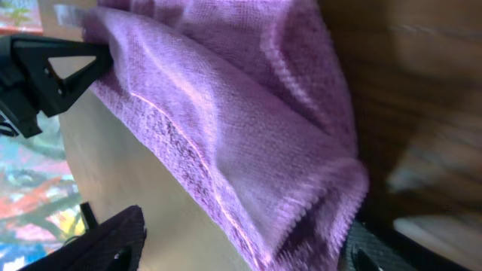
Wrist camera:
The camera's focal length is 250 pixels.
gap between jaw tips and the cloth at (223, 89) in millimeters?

54

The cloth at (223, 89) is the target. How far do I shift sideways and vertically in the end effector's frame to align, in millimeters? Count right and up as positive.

(-6, 46)

